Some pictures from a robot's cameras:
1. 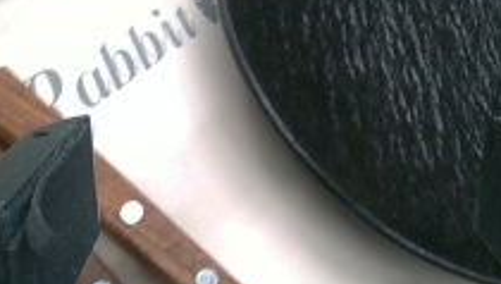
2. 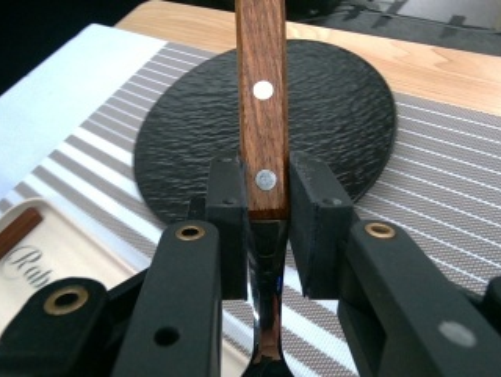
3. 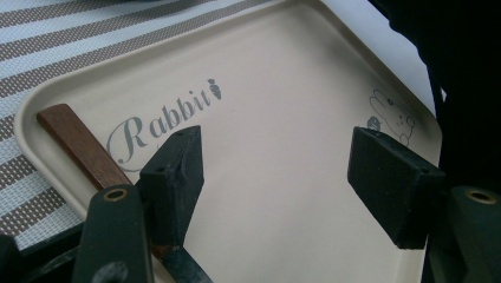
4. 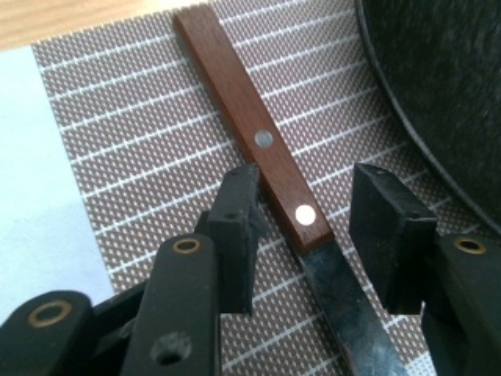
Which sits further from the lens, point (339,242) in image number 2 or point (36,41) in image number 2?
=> point (36,41) in image number 2
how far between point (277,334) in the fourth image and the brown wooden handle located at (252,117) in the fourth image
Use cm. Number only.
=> 6.8
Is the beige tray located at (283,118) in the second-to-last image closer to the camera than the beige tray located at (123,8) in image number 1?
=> No.
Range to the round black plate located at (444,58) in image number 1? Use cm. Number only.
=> 21.7
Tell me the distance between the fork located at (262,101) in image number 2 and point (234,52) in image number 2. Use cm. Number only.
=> 26.5
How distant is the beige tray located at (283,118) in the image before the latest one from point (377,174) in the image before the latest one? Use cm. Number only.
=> 14.5
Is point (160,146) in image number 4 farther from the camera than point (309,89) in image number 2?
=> No.
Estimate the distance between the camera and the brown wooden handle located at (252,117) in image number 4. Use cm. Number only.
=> 11.3
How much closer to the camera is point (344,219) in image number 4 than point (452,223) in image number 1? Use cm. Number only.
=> 5.7
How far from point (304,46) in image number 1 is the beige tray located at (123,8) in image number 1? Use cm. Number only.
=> 6.8
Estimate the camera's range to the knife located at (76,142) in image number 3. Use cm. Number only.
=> 13.2
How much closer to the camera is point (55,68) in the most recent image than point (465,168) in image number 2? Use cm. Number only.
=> 11.0
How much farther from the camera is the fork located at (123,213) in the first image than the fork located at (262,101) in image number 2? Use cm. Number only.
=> 5.2
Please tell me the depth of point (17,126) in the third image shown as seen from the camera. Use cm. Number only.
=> 12.2
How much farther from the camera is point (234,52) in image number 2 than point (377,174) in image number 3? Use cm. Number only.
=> 24.1
